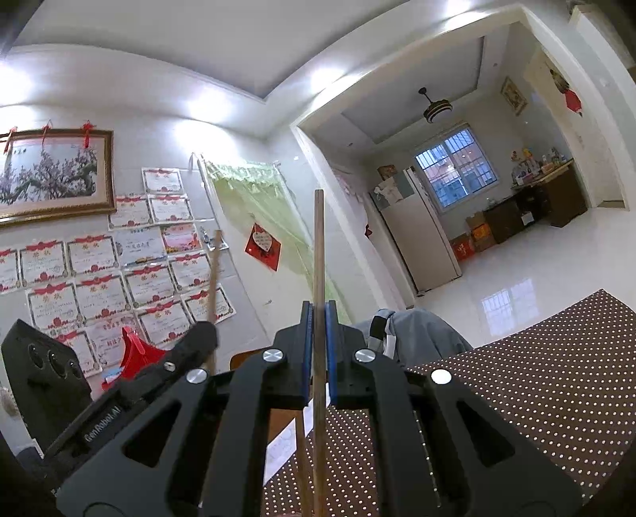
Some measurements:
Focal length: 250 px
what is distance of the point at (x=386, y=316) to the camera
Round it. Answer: ~0.6 m
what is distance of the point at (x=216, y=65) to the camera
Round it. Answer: ~1.3 m
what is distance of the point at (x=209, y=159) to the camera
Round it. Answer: ~1.6 m
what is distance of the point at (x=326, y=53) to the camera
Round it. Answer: ~1.6 m
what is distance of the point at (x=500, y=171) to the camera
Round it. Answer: ~3.2 m
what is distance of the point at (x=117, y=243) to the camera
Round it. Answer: ~0.9 m
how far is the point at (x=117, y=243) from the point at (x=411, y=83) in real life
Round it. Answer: ~3.2 m
